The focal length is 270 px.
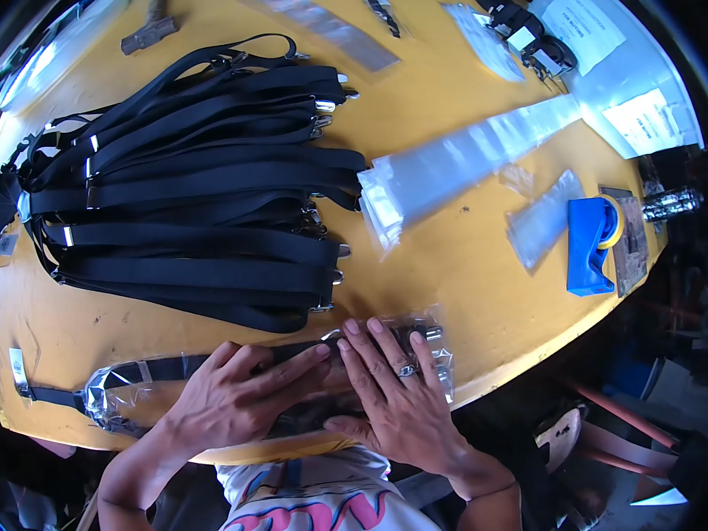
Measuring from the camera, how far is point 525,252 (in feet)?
1.075

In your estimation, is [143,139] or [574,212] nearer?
[143,139]

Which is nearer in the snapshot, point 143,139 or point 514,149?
point 143,139

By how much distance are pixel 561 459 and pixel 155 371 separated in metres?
1.447

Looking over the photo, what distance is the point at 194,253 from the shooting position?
228mm

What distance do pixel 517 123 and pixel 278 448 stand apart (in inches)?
23.87

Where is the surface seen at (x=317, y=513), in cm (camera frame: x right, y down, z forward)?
(-3.6, 28.5, 21.4)

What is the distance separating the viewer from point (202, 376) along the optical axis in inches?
8.10

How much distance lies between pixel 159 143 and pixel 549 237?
1.742ft

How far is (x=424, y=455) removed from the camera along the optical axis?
22.3cm

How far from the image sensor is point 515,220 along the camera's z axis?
0.329 metres

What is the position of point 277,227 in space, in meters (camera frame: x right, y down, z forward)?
(-0.073, -0.037, 0.253)

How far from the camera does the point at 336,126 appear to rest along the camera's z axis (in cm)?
29.3

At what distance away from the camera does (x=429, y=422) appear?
0.761 feet

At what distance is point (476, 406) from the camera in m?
1.054

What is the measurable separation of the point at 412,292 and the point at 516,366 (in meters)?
0.245

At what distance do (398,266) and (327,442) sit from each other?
0.779 feet

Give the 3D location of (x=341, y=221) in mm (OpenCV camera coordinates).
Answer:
(-13, -46, 284)

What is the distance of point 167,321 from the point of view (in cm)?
23.6

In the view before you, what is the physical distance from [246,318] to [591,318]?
0.647 m
